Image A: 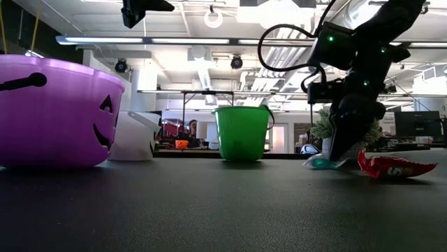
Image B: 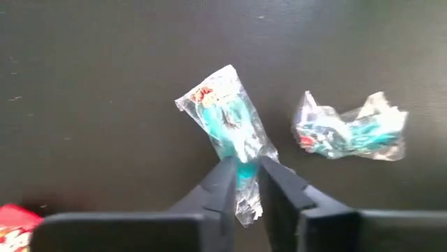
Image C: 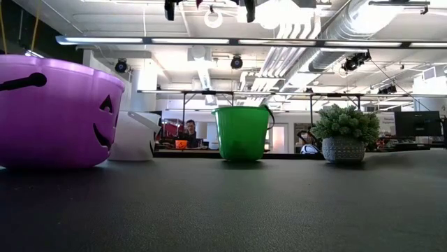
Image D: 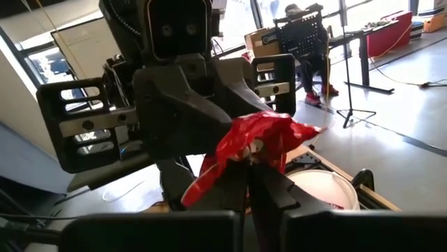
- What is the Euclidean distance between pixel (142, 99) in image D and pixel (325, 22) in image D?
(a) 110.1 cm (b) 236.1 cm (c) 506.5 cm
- (b)
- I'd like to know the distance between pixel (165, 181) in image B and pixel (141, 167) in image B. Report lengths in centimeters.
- 1.5 cm
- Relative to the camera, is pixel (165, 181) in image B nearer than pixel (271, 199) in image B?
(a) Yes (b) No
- (b)
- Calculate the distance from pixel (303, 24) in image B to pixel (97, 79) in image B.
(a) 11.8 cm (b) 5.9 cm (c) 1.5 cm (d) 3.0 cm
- (a)
